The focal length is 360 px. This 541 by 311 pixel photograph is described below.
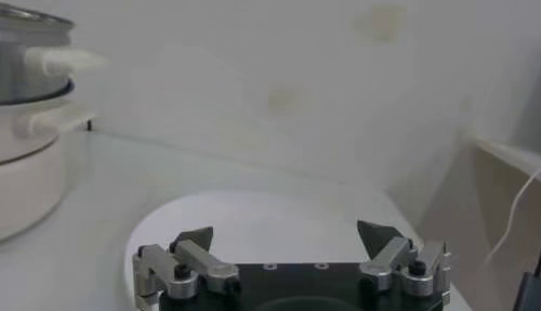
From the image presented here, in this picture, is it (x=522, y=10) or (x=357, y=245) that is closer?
(x=357, y=245)

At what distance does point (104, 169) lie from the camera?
0.570 m

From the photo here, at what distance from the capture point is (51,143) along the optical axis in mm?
399

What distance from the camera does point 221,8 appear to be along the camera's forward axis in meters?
0.649

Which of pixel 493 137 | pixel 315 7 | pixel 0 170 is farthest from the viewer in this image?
pixel 493 137

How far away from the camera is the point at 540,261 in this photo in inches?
18.75

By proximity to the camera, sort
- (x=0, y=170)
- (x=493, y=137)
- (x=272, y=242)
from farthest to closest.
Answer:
(x=493, y=137) → (x=272, y=242) → (x=0, y=170)

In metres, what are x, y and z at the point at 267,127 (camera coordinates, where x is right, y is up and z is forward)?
(-0.006, 0.056, 0.710)

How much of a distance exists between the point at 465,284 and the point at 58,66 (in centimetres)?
89.4

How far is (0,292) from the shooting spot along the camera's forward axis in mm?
313

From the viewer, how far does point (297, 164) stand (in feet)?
2.401

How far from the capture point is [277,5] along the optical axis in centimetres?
64.7

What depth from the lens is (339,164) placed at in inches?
28.87

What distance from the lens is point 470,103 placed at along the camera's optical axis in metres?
0.699

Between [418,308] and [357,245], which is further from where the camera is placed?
[357,245]

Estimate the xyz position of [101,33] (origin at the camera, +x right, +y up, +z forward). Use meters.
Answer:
(-0.320, 0.231, 0.665)

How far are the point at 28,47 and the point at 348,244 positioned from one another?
0.424 meters

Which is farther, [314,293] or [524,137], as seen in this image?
[524,137]

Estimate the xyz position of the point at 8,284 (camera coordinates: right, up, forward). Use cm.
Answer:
(-23.8, -11.7, 32.2)

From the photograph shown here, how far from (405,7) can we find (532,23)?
245mm

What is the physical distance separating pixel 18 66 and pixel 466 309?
54.5 centimetres

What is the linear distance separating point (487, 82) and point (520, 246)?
37.9 cm

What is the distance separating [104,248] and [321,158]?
452 mm
